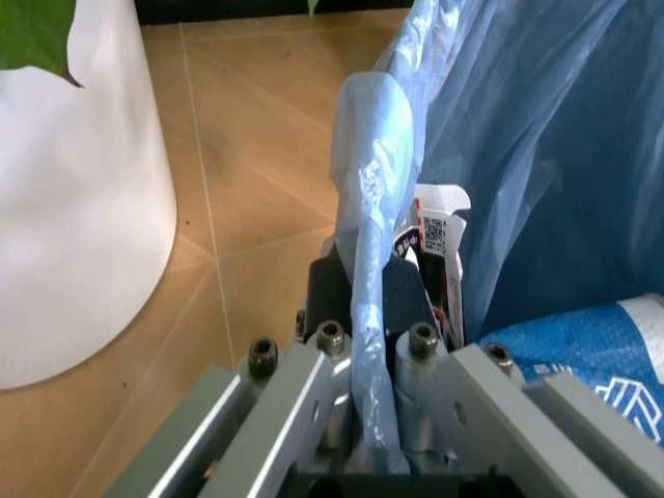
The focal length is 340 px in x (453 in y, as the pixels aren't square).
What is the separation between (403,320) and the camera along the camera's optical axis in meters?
0.105

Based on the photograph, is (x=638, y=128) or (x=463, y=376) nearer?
(x=463, y=376)

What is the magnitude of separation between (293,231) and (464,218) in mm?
402

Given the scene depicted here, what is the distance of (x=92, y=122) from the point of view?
280 mm

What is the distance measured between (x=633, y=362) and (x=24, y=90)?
0.376 metres

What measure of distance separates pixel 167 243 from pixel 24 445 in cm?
23.1

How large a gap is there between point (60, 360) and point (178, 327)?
0.430ft

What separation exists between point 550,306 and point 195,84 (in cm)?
64.1

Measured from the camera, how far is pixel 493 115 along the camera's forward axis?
0.588ft

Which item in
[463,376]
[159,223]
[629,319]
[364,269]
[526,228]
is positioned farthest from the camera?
[159,223]

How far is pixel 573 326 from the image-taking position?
174 millimetres

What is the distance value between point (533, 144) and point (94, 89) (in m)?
0.322

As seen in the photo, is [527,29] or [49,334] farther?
[49,334]

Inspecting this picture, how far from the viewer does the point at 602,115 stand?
16.5 cm

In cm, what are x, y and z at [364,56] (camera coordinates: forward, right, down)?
(75.9, 7.8, -32.9)

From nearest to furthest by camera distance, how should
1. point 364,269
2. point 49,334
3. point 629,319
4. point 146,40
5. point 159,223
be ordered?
point 364,269, point 629,319, point 49,334, point 159,223, point 146,40

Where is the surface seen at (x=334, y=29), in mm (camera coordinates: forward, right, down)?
(778, 10, -385)

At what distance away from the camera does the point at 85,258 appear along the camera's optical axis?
1.099ft

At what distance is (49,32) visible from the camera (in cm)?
13.3

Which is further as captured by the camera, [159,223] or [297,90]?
[297,90]

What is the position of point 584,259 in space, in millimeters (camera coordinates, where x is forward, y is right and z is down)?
(196, 150, 4)

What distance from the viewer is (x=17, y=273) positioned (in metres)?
0.285

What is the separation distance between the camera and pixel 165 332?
45.3cm
